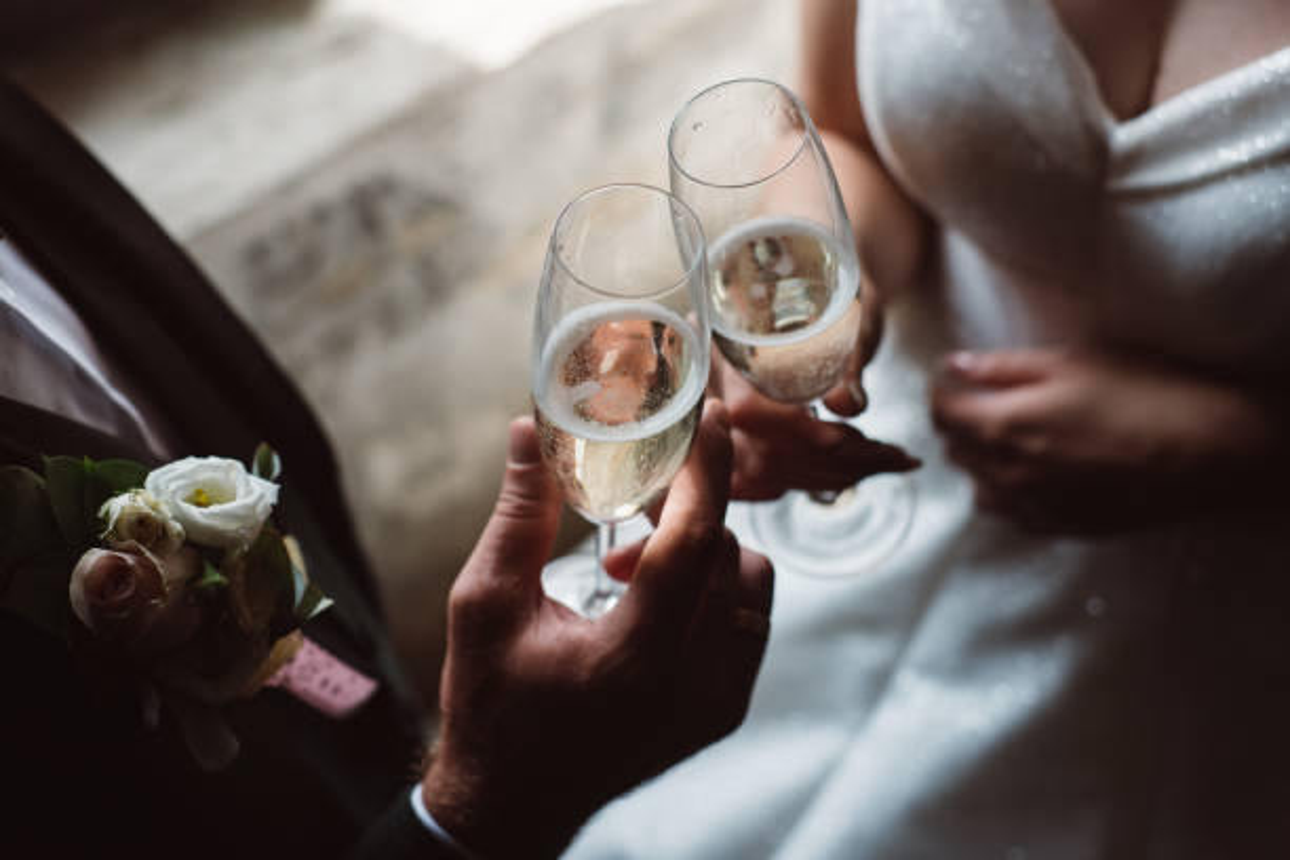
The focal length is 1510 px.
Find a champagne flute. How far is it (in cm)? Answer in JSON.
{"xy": [783, 298], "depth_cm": 51.7}
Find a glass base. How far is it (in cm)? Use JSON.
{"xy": [837, 528], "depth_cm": 64.7}
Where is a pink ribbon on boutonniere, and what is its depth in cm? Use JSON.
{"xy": [323, 681], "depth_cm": 54.6}
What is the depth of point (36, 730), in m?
0.46
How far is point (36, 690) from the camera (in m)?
0.46
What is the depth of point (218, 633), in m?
0.45
